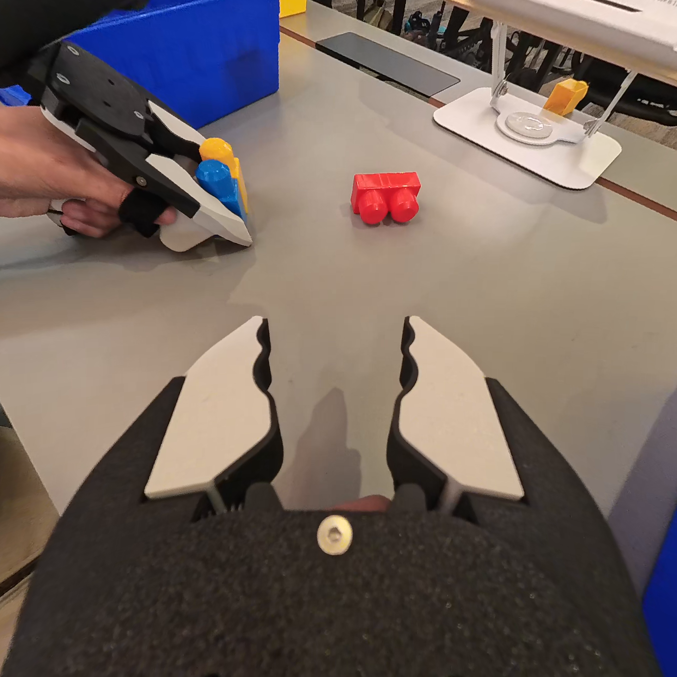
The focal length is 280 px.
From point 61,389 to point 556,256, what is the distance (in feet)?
1.416

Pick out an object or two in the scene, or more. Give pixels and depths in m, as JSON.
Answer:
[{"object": "grey table", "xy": [439, 293], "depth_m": 0.253}, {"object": "red two-stud block", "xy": [386, 196], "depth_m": 0.280}]

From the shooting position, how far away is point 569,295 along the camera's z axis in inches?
10.25

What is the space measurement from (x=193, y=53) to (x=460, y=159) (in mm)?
321

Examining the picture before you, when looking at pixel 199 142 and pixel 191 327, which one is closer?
pixel 191 327

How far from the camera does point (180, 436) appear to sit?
2.77 inches

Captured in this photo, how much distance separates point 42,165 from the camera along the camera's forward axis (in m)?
0.184

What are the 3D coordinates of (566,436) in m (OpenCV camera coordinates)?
(0.158, 0.068, 0.197)

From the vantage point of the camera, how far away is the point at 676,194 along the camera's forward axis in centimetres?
34.8

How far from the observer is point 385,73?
0.468 meters

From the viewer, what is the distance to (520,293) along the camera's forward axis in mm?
258

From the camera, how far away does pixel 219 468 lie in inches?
2.50

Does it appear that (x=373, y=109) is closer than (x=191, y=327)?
No

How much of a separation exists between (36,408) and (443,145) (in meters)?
0.486

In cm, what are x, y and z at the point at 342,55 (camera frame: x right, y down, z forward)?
(0.8, -49.1, 49.3)

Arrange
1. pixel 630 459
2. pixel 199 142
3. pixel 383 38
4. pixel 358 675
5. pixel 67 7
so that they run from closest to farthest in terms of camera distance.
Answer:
pixel 358 675 → pixel 67 7 → pixel 630 459 → pixel 199 142 → pixel 383 38

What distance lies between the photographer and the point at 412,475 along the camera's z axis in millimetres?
71

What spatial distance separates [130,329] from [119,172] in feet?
0.353
